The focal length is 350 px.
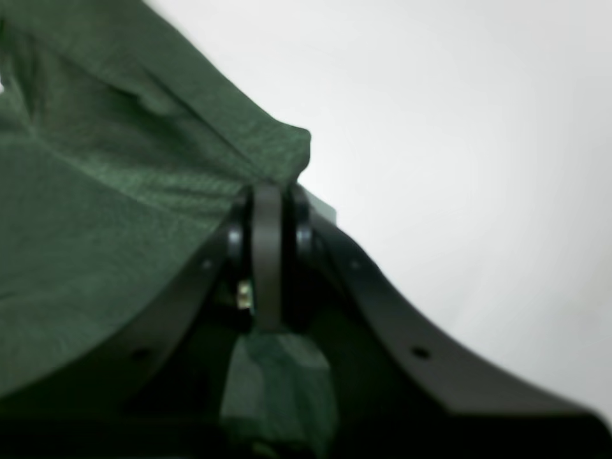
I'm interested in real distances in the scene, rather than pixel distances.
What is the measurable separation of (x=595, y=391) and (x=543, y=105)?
6.30 inches

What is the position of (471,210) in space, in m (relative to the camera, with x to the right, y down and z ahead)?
(0.093, -0.011, 0.198)

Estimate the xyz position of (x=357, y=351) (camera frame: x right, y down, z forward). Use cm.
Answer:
(1.0, 2.4, 7.0)

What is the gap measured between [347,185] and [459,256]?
7.4cm

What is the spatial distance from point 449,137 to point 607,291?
12.0 centimetres

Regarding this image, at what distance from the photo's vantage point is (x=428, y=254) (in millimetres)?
196

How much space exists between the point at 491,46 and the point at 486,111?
4.0 centimetres

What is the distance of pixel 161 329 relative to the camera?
0.208ft

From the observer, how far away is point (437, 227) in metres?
0.197

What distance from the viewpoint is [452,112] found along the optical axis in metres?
0.203

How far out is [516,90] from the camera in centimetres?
20.4

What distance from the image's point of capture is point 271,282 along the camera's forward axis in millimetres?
98

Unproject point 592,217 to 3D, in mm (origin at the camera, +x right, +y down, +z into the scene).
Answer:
(159, -7, 196)

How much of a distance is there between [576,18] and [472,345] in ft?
0.660

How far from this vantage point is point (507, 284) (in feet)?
0.634

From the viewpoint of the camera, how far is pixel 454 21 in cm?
20.8

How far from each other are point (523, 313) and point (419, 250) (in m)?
0.065

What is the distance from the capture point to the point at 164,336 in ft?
0.202
